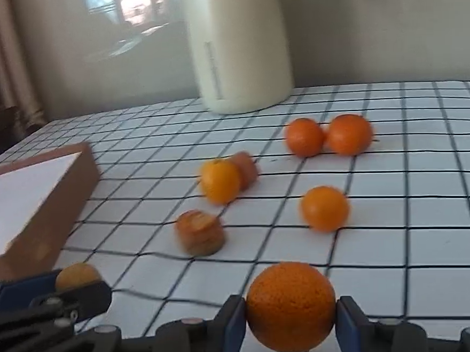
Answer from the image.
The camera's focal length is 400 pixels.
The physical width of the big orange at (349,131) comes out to 4.2 centimetres.
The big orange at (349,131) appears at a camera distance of 35.1 centimetres.
